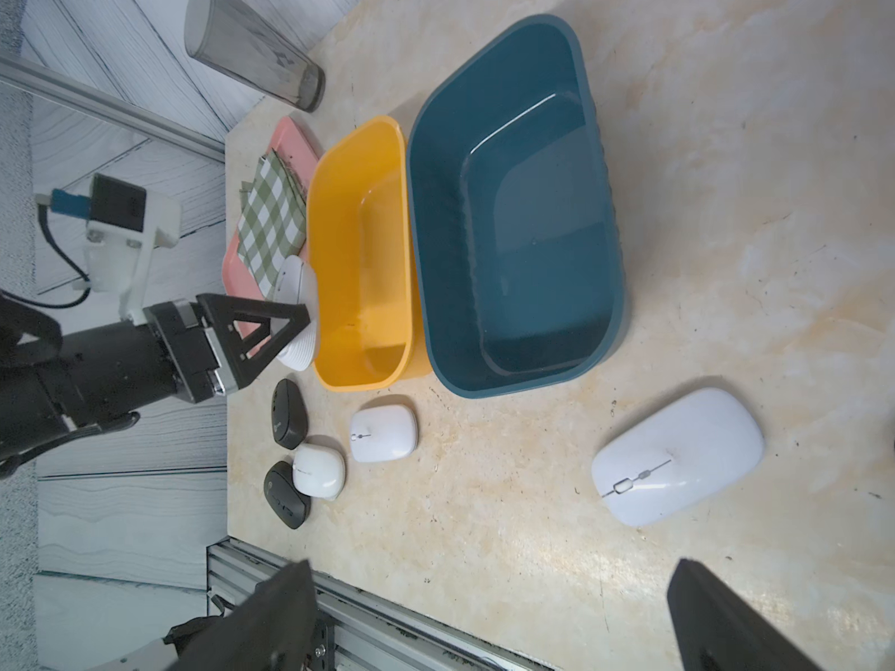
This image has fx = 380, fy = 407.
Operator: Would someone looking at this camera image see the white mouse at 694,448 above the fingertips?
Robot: Yes.
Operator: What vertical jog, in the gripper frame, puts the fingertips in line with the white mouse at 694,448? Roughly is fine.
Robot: 3 inches down.
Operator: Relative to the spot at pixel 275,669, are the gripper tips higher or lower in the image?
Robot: Higher.
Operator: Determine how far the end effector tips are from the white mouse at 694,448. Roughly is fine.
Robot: 7 inches.
